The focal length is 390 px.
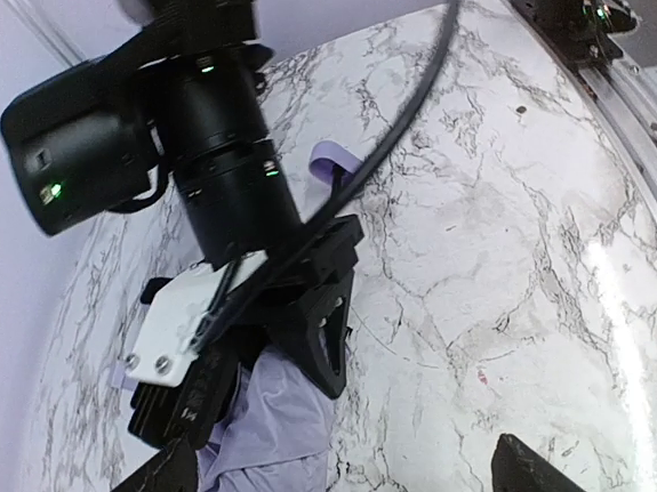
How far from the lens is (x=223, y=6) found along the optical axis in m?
0.13

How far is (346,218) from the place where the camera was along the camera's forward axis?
20.6 cm

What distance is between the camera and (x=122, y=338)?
1.242ft

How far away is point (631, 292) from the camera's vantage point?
18.8 centimetres

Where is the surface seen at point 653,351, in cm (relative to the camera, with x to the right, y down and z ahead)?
(19.0, 6.0, 16.4)

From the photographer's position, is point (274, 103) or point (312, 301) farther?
point (274, 103)

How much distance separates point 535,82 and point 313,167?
233mm

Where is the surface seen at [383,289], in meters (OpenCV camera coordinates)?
(0.039, 0.031, 0.272)

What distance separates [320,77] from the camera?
48.5 centimetres

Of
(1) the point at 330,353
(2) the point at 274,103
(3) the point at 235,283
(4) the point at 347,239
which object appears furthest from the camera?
(2) the point at 274,103

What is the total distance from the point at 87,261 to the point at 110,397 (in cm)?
26.5

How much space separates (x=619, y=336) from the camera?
0.588 ft

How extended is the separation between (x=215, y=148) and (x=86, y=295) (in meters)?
0.43

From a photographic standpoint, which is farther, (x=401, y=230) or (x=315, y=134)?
(x=315, y=134)

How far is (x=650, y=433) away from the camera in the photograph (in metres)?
0.14

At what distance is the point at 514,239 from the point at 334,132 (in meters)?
0.23

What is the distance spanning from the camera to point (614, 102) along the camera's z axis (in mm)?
268

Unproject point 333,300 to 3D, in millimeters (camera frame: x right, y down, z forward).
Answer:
(2, 28, 198)

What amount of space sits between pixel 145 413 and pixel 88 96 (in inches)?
5.18

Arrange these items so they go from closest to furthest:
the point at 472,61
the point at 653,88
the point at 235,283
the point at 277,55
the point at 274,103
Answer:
1. the point at 235,283
2. the point at 653,88
3. the point at 472,61
4. the point at 274,103
5. the point at 277,55

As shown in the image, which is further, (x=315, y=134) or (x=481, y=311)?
(x=315, y=134)

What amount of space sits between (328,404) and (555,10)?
17.43 inches

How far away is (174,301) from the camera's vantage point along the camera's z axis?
162 millimetres
